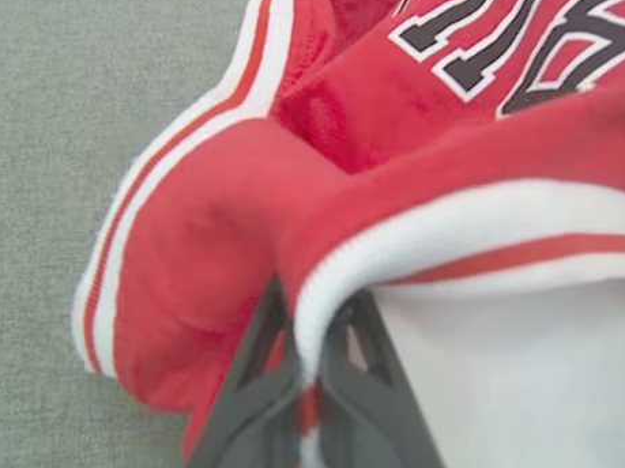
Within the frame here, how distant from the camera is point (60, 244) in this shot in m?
0.21

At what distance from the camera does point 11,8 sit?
1.015 ft

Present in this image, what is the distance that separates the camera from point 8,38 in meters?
0.29

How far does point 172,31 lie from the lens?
0.30 meters

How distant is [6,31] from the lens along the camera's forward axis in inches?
11.53

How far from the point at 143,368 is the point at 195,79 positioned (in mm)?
166

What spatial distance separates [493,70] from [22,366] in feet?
0.50

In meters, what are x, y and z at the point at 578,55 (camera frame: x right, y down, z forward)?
(0.068, -0.045, 0.170)

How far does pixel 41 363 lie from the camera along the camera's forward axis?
0.585 ft

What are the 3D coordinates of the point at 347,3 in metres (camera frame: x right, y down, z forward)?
(0.012, -0.075, 0.219)

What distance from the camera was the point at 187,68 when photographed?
0.909 feet

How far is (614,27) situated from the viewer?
0.17m

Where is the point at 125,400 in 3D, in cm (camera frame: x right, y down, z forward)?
(-5.0, 4.5, 17.3)

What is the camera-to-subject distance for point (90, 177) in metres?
0.23
